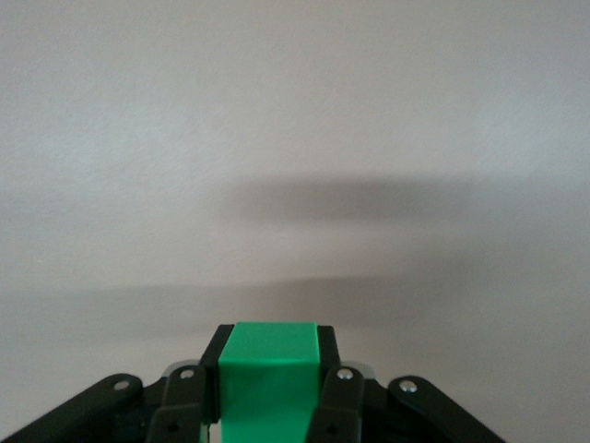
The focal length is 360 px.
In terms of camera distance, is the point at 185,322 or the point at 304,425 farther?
the point at 185,322

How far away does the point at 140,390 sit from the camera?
0.367 feet

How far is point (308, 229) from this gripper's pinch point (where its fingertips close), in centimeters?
8.8

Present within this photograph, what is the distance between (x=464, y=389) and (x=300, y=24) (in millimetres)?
263

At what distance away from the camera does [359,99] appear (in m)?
0.22

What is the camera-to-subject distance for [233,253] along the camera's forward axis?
225 millimetres

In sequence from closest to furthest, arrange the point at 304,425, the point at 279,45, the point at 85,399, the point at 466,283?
the point at 85,399 → the point at 304,425 → the point at 279,45 → the point at 466,283

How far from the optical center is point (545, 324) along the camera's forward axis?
247 mm

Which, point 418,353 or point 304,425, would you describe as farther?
point 418,353

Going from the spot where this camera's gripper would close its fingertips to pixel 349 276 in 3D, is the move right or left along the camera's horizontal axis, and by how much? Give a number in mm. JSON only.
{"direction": "right", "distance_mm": 44}

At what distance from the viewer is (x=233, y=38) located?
20.8cm

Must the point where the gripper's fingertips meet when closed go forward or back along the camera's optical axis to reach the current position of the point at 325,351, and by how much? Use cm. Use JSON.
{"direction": "back", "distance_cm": 3.0}

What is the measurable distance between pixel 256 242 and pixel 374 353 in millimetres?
110

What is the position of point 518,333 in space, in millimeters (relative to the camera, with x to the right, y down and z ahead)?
(154, 75, 246)

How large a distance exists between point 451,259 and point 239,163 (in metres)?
0.15

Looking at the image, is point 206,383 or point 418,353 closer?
point 206,383

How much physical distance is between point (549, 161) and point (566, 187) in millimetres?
21

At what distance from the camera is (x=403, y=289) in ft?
0.78

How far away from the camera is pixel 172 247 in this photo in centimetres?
22.3

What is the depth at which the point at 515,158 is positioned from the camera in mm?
230

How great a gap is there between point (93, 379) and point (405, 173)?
0.813ft

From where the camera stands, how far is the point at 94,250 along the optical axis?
0.725 feet

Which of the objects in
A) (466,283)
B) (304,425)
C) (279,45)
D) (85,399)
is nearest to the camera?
(85,399)

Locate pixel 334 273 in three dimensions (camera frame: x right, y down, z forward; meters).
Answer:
(0.024, 0.031, 0.232)

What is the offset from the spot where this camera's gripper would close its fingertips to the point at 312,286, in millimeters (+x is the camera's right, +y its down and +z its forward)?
(20, -23, 68)

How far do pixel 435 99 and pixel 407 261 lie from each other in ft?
0.34

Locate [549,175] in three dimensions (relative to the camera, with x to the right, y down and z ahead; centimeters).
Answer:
(16.6, -3.3, 23.4)
